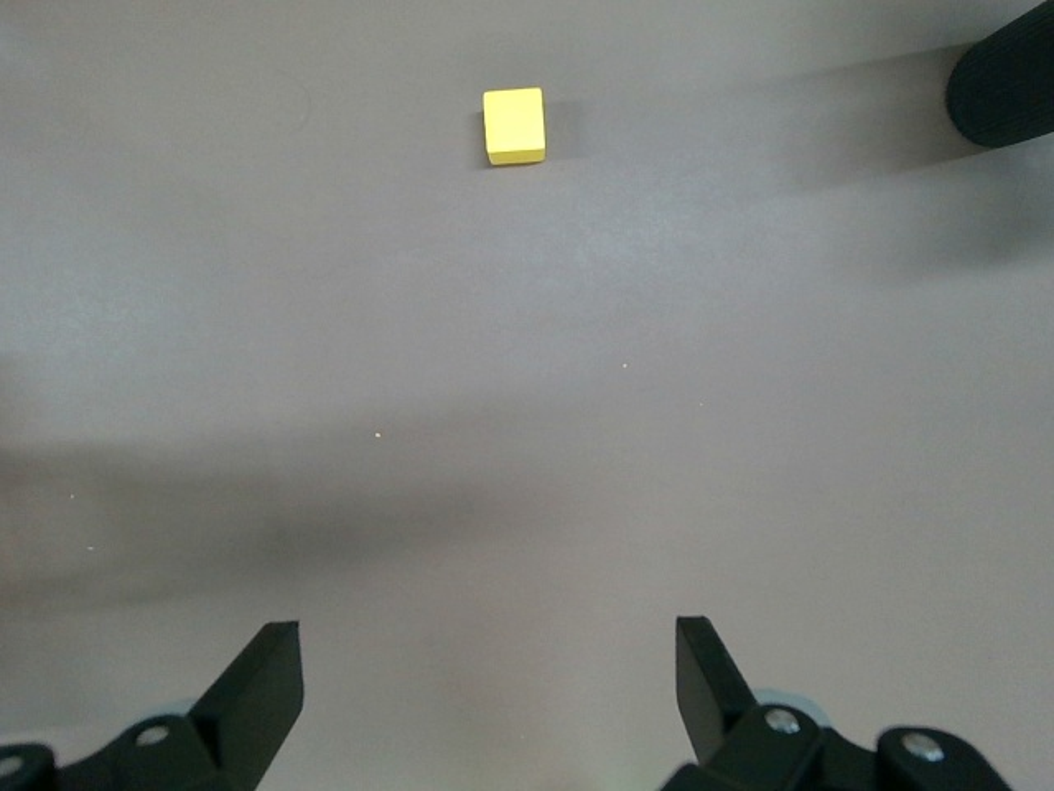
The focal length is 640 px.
How wide does the yellow block located at (514, 116) measure? Round it.
It's about 5 cm across.
